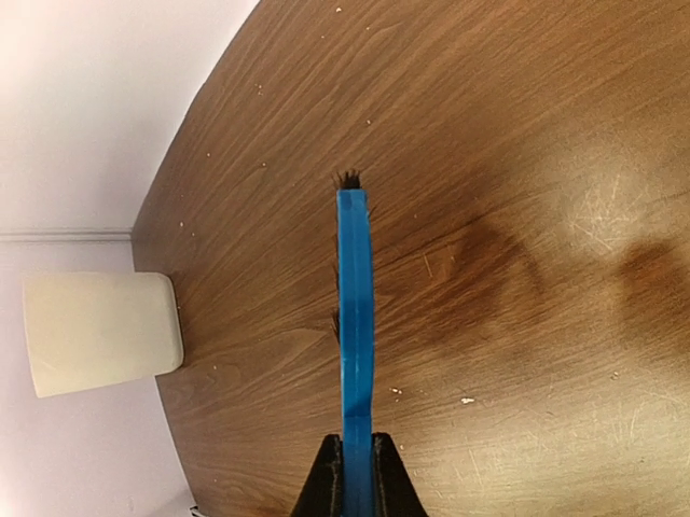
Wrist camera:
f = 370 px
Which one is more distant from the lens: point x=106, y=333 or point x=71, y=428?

Point x=71, y=428

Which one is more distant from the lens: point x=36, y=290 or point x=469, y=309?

Point x=36, y=290

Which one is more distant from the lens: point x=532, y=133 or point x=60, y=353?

Point x=60, y=353

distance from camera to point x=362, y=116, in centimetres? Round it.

~29 centimetres

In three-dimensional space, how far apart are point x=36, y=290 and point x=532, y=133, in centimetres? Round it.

~62 centimetres

